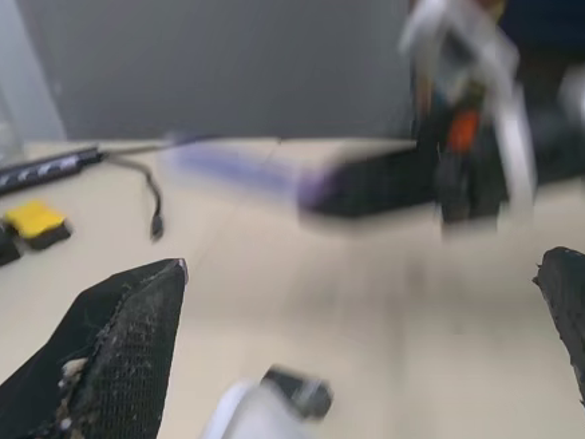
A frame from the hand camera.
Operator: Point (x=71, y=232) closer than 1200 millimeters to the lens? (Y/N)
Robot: Y
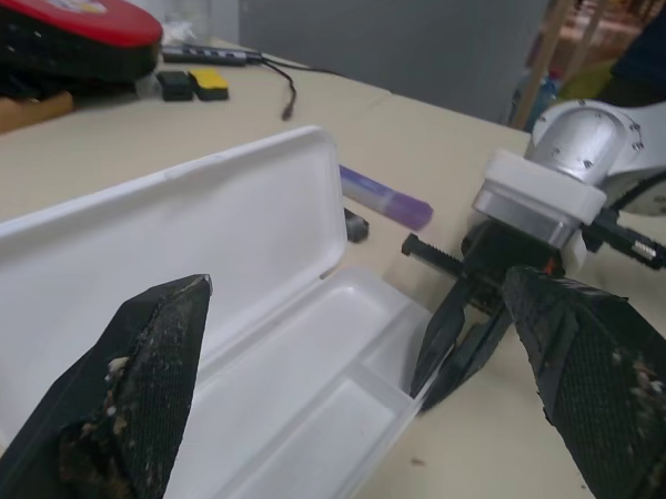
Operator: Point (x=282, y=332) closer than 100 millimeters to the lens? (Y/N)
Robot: N
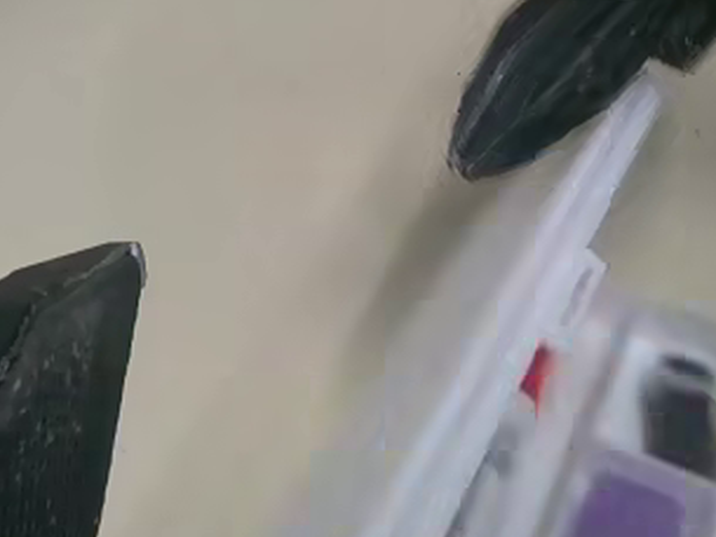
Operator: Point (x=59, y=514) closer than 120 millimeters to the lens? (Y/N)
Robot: Y
